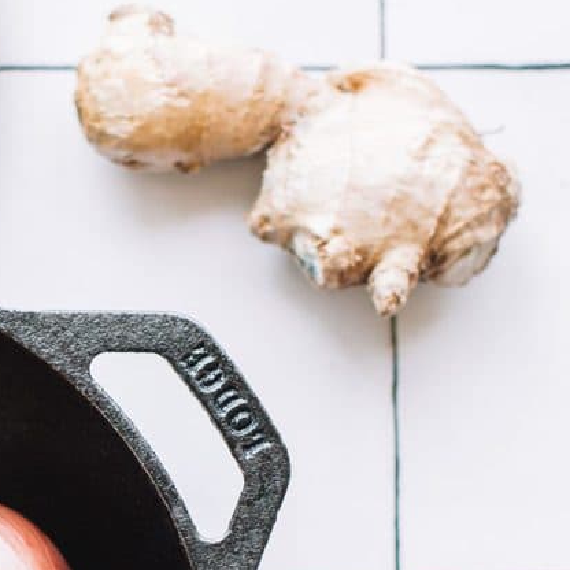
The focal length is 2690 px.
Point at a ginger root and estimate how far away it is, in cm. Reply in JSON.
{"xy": [319, 147], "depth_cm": 51.7}
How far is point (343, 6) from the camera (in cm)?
54.2
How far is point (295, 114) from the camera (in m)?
0.524
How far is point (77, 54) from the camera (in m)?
0.539
